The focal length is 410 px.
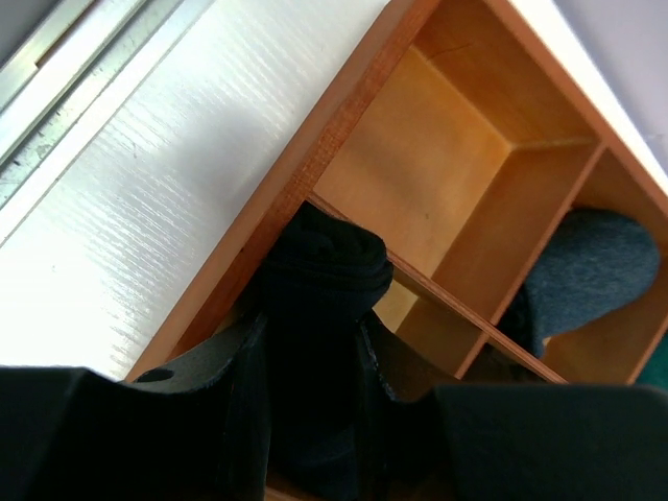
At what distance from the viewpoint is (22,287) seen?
13.9cm

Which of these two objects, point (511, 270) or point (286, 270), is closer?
point (286, 270)

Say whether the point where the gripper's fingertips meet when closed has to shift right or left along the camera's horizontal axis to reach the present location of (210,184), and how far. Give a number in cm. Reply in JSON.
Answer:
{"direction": "left", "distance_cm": 4.0}

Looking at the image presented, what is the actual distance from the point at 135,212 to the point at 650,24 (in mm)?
233

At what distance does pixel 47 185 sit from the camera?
0.149m

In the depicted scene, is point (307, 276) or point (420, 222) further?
point (420, 222)

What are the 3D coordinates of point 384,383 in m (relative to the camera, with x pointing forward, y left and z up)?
(0.071, -0.009, -0.023)

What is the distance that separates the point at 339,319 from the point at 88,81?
0.130 m

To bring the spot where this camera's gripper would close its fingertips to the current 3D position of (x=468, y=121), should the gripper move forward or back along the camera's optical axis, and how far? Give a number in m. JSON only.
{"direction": "forward", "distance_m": 0.030}

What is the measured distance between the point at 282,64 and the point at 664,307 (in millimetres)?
196

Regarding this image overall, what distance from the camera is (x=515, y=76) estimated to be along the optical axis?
6.04 inches

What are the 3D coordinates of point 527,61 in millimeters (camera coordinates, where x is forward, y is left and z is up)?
(145, -70, 69)

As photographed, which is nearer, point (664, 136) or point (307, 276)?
point (307, 276)

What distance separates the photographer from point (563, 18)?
0.614 feet

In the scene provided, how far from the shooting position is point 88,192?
0.462 ft

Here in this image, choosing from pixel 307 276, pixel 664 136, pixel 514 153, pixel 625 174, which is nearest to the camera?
pixel 307 276

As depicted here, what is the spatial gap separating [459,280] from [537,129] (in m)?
0.072

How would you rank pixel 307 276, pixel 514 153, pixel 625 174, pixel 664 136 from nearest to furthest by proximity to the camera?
pixel 307 276 → pixel 625 174 → pixel 514 153 → pixel 664 136

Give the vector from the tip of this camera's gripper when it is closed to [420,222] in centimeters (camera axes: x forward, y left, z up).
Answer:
(2.9, -4.4, 3.1)

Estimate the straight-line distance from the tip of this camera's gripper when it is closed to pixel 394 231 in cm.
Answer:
4.9

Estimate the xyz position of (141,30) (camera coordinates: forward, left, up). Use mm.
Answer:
(153, 72, 84)

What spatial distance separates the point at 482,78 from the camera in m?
0.163

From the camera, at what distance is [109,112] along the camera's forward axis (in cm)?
14.9

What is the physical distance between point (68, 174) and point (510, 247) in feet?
0.528

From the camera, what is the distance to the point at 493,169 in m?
0.187

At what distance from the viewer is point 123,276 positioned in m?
0.149

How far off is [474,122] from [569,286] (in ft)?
0.264
